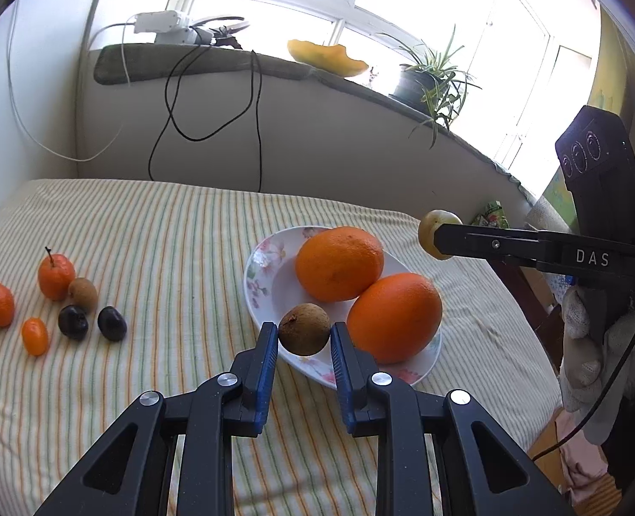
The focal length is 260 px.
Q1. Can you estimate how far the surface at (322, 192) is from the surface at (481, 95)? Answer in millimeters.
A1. 1543 millimeters

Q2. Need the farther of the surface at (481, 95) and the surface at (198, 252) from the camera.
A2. the surface at (481, 95)

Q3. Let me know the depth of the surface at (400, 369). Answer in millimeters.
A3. 174 millimeters

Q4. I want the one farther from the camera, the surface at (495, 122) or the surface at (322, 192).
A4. the surface at (495, 122)

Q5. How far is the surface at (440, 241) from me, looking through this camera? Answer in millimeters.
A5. 136 millimeters

